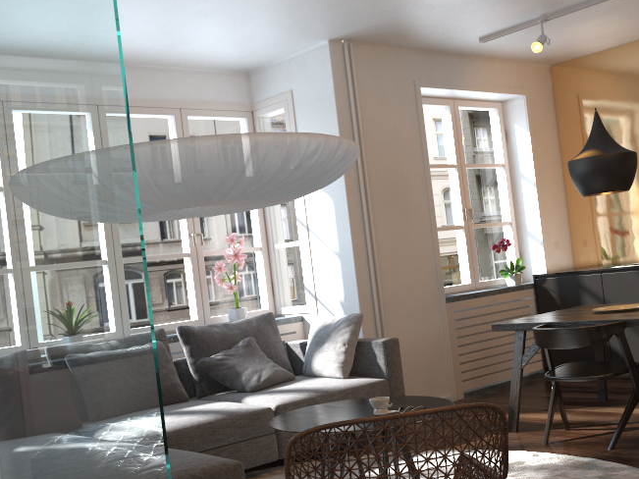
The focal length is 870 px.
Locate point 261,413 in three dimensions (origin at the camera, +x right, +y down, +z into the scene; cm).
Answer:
(-33, 98, 483)

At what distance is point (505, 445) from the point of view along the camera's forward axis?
259 cm

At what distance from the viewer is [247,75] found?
7013mm

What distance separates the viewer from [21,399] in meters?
2.32

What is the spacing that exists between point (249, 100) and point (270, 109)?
0.26 m

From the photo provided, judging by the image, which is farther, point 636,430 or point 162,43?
point 162,43

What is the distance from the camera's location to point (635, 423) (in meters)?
5.31

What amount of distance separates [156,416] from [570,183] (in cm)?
695

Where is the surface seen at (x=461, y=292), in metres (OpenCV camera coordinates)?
(1.21, 0.45, 7.44)

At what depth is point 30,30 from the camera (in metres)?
2.12

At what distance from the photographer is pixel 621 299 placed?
710 centimetres

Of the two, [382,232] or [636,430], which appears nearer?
[636,430]

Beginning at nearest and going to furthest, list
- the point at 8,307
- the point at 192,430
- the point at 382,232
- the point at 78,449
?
1. the point at 78,449
2. the point at 8,307
3. the point at 192,430
4. the point at 382,232

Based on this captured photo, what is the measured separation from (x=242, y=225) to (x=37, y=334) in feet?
175

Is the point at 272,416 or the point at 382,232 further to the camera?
the point at 382,232

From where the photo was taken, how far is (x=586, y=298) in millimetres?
7323

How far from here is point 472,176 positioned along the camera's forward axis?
53591 millimetres

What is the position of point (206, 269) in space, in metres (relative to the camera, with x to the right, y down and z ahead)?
(-7.15, 1.90, 54.63)

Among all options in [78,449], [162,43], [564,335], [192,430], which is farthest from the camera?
[162,43]

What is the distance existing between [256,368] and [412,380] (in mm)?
1526

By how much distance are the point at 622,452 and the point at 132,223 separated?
11.9 feet

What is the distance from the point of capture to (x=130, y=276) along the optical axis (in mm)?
1851

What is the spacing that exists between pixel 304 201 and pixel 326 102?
2.52 ft
